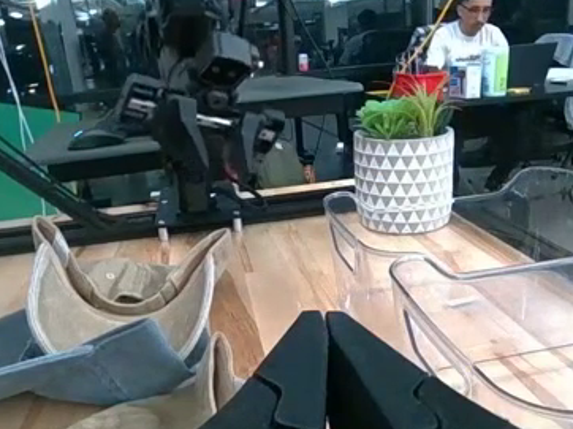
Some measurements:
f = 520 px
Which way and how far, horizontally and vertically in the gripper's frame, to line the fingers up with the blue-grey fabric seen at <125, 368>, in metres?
left by 0.118 metres and down by 0.145 metres
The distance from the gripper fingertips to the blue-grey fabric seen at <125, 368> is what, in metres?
0.276 metres
